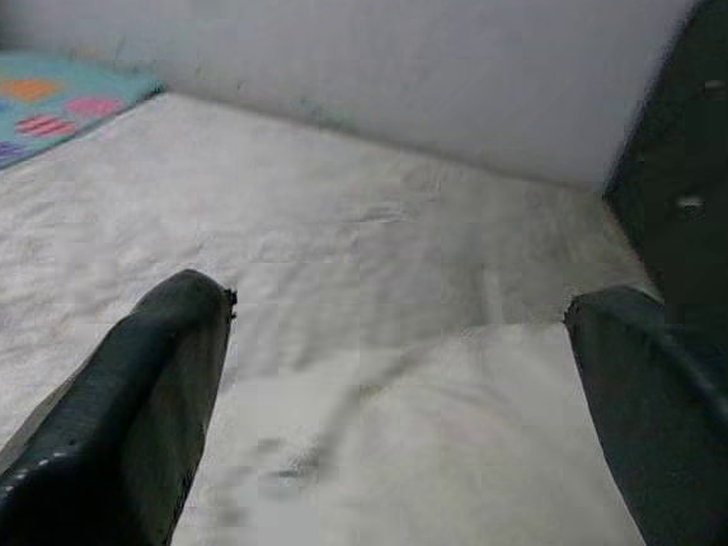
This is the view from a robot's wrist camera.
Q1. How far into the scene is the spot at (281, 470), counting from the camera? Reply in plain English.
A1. 38.7 centimetres or so.

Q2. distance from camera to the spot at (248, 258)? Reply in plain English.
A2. I'd say 82.4 centimetres.

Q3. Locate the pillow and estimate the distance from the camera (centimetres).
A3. (436, 474), 36.8 centimetres

